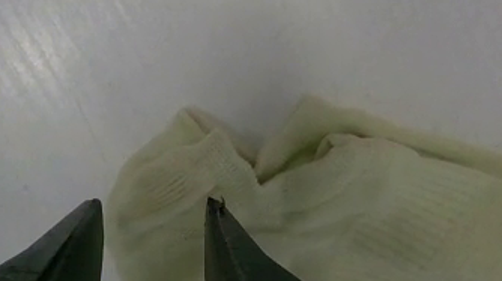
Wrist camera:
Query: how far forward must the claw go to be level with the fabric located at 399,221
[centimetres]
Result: 1.1 cm
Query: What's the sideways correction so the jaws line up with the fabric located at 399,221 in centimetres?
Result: right by 7.0 cm
